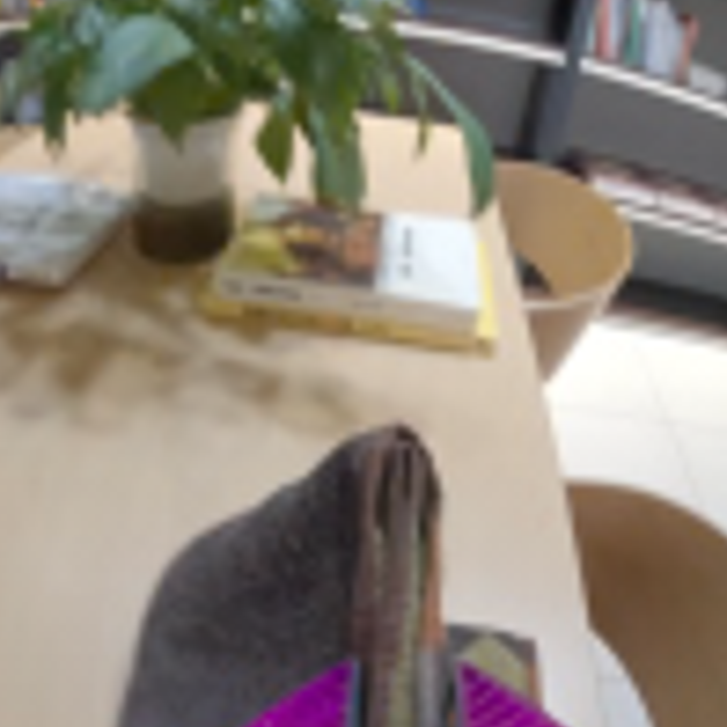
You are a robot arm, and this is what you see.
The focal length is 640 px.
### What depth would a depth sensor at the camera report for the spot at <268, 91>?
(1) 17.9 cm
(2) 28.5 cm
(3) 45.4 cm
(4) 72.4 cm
3

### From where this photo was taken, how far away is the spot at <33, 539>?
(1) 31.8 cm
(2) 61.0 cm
1

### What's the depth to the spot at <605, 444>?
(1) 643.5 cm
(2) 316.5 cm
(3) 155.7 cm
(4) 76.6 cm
3

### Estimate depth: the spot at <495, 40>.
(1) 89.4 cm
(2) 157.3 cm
2

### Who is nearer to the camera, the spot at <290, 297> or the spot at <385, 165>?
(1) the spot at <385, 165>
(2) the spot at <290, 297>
2

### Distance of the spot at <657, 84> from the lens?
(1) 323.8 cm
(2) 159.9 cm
2

